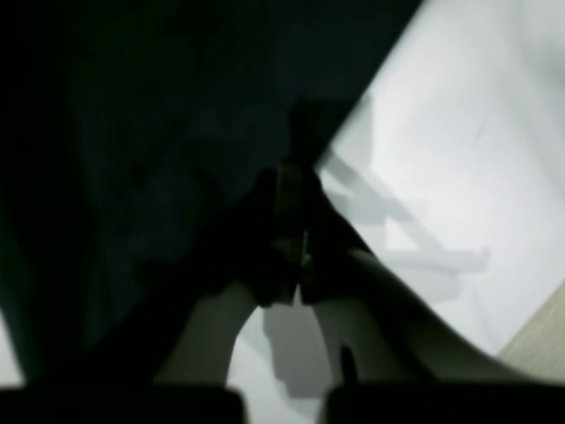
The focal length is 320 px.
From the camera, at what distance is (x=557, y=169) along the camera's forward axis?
153mm

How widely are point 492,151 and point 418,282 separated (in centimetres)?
7.6

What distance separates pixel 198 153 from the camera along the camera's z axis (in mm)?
157

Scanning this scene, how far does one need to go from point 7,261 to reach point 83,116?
98 mm

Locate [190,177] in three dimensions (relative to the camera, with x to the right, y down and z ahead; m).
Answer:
(-0.046, -0.017, 0.161)

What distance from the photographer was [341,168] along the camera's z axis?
6.22 inches

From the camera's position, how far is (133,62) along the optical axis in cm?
14.3

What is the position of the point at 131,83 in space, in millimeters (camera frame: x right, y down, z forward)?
(-69, -59, 146)

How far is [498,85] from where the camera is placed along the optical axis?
0.472 feet

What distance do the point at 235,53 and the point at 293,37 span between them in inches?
1.03

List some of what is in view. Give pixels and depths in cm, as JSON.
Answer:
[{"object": "t-shirt", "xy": [104, 146], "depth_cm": 15.8}, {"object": "table", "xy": [488, 146], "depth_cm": 15.1}]

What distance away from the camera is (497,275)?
0.17 meters

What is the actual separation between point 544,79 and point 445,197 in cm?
6.6

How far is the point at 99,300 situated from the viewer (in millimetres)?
186

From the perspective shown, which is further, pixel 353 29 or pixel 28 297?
pixel 28 297

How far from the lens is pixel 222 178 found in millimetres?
161
